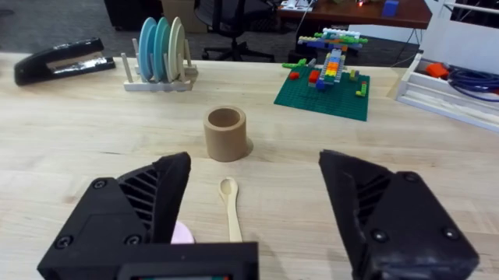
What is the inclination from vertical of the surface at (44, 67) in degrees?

1 degree

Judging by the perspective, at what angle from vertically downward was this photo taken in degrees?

49 degrees

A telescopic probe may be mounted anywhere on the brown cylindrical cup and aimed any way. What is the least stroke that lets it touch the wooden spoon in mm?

30 millimetres

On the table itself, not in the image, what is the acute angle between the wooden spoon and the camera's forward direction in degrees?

5 degrees

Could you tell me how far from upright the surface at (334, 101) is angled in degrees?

89 degrees

